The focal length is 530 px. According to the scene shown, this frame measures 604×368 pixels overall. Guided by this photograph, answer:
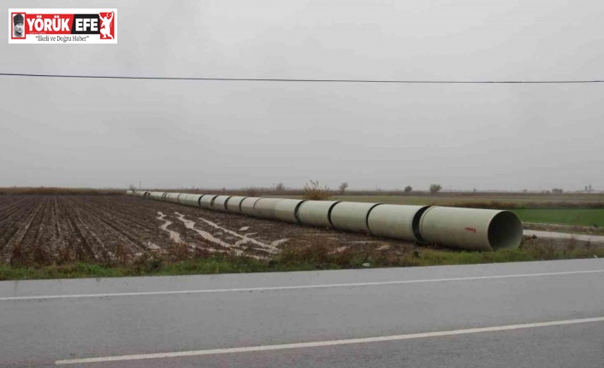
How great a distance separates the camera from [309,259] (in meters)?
12.5

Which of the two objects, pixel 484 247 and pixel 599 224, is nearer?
pixel 484 247

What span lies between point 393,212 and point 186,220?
616 inches

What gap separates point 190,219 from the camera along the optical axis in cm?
3331

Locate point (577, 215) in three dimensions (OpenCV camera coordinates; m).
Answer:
(19.29, 2.22, 37.03)

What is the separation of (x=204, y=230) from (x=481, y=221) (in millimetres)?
12925

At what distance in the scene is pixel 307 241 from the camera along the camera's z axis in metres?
18.5

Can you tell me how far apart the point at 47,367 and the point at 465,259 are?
1076cm

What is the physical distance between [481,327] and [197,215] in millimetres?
32263

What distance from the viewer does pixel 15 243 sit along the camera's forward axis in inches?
702

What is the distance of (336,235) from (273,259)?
33.4 feet

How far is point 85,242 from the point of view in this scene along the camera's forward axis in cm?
1783

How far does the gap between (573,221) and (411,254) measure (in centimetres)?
2207

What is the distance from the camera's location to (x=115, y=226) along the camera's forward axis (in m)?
25.4

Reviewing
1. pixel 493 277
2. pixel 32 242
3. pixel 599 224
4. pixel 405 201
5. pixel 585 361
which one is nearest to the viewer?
pixel 585 361

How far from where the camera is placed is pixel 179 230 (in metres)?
24.1

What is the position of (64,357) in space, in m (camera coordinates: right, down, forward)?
(-2.31, 1.69, 5.14)

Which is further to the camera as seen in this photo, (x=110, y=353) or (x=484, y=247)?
(x=484, y=247)

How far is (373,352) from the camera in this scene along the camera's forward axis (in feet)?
17.4

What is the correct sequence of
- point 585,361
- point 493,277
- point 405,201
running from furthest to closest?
point 405,201 > point 493,277 > point 585,361

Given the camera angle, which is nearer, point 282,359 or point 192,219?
point 282,359

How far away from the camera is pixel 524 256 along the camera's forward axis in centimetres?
1394

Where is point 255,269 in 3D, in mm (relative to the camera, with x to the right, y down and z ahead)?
(-1000, 1834, 11320)
